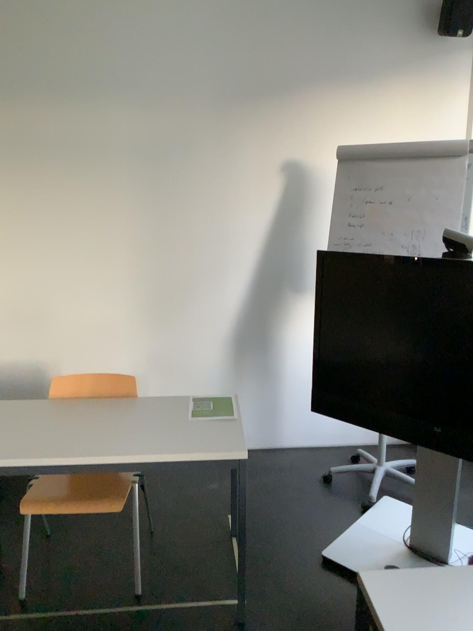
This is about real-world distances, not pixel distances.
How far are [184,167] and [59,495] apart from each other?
194 centimetres

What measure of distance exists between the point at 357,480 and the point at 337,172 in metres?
1.78

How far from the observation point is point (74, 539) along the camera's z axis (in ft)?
8.32

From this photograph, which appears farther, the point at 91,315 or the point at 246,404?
the point at 246,404

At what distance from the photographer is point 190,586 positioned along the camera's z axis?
225 centimetres

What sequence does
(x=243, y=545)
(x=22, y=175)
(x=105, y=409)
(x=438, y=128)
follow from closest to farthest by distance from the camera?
(x=243, y=545)
(x=105, y=409)
(x=22, y=175)
(x=438, y=128)

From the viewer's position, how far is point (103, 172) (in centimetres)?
308

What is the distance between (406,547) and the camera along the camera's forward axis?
8.16 feet

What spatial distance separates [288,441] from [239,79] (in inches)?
90.6

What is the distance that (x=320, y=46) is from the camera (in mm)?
3076

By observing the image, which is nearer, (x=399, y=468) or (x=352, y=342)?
(x=352, y=342)

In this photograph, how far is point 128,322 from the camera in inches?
129

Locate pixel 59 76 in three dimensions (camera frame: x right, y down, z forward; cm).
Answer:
(-99, -131, 295)

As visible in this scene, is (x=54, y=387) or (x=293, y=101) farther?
(x=293, y=101)

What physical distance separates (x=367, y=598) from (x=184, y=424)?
3.60 ft

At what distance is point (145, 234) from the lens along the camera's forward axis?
3182 mm

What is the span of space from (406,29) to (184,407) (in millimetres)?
2547

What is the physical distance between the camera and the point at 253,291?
3.32 m

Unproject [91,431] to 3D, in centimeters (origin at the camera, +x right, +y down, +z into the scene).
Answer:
(-57, 49, 209)

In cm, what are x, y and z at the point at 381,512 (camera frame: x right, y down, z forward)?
(77, 107, 276)

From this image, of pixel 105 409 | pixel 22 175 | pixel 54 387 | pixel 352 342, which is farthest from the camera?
pixel 22 175

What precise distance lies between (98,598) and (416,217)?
2.36 m

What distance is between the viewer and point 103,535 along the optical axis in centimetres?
258
